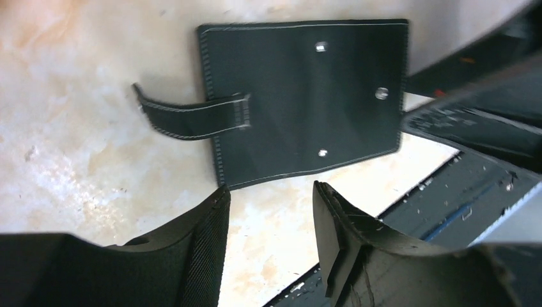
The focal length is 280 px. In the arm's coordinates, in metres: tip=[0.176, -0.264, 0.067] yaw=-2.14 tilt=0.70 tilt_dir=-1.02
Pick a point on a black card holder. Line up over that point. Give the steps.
Black card holder: at (298, 116)
Where the gripper would land: (253, 167)
Offset right in the image: about 0.031 m
Offset up in the image: about 0.033 m
Image right, in the arm's axes = (cos(yaw), sin(yaw)) = (cos(-2.14), sin(-2.14)) = (-0.539, -0.842)
Image up, in the arm's axes = (-sin(yaw), cos(yaw)) = (0.842, -0.539)
Move = offset right * image right + offset up * image up = 0.031 * (-0.539, -0.842) + 0.033 * (0.842, -0.539) = (0.011, -0.044) m
Goal = tip + move = (0.176, -0.264) + (0.011, -0.044) = (0.187, -0.308) m
Distance to move = sqrt(0.011^2 + (-0.044)^2) = 0.045 m
Lined up before the move (within 0.02 m)? 0.045 >= 0.02, so no
